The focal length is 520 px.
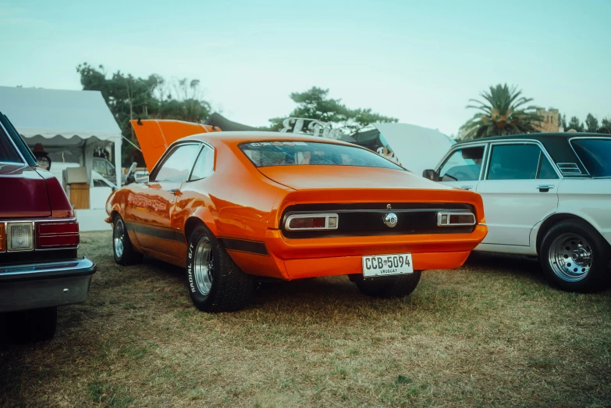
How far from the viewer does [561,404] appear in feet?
7.68

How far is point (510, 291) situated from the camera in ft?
15.6

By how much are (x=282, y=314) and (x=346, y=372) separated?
1.15 metres

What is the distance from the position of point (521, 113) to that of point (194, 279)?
108ft

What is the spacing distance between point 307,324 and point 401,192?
1097 mm

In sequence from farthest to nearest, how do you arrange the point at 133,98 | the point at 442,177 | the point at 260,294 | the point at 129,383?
the point at 133,98, the point at 442,177, the point at 260,294, the point at 129,383

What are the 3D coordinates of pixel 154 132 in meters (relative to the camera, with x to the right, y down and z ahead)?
(-3.01, -1.43, 10.43)

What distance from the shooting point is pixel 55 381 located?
2.56 metres

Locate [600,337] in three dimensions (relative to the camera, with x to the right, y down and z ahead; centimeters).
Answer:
(187, 85, 331)

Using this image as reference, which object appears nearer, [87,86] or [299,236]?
[299,236]

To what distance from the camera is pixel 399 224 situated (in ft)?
11.2

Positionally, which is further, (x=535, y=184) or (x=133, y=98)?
(x=133, y=98)

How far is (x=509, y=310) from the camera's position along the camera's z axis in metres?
4.03

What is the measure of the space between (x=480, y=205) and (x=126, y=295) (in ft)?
9.72

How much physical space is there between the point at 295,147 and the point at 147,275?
2.34 m

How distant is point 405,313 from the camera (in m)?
3.89

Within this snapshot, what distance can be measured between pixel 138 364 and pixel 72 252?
695 millimetres

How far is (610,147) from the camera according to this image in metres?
5.04

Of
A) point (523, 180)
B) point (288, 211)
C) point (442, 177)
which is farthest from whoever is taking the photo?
point (442, 177)

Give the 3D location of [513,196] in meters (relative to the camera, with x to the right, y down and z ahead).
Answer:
(2.15, -0.08, 5.37)

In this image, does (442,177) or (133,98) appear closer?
(442,177)

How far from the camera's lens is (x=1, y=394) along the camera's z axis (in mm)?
2385

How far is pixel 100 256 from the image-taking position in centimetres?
657
